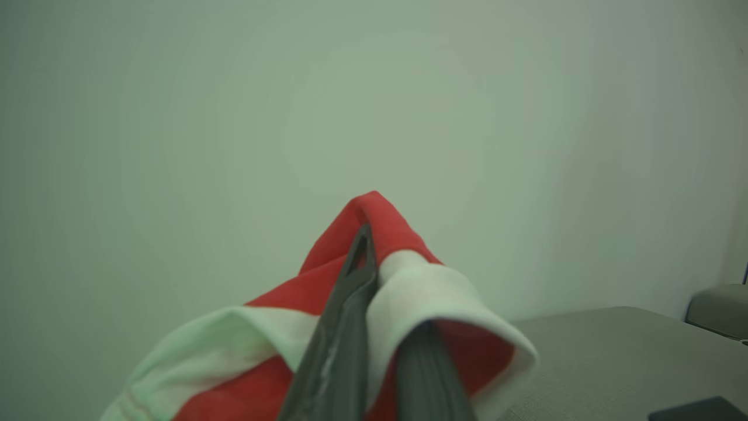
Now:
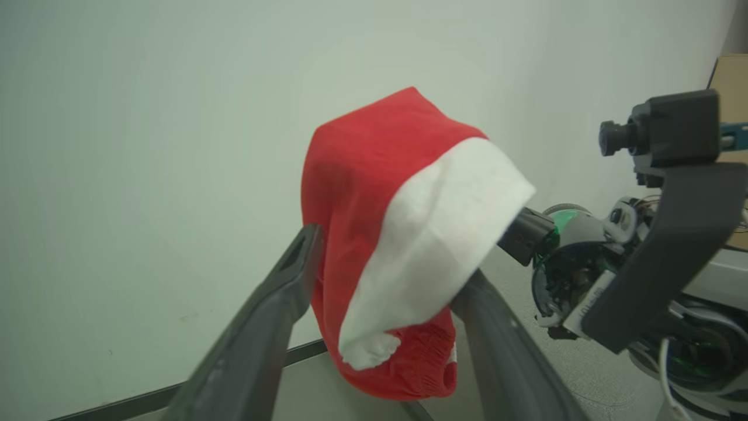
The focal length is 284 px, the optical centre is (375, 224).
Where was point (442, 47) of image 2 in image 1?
[483, 151]
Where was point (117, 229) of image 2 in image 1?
[202, 312]
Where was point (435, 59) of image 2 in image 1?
[477, 161]
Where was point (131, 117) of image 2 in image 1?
[228, 222]
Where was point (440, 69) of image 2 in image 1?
[482, 169]
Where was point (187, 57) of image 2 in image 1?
[275, 175]
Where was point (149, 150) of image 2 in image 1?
[237, 247]
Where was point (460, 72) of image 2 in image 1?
[500, 170]
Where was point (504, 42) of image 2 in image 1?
[540, 141]
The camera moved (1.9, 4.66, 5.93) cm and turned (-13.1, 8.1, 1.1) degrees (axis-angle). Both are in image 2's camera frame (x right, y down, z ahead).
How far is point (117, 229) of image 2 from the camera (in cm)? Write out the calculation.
Same point in image 1: (202, 312)
Lens distortion: too large to triangulate
Estimated depth: about 43.6 cm
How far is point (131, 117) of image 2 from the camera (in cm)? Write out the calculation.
Same point in image 1: (228, 222)
Lens distortion: too large to triangulate
Estimated depth: about 39.7 cm
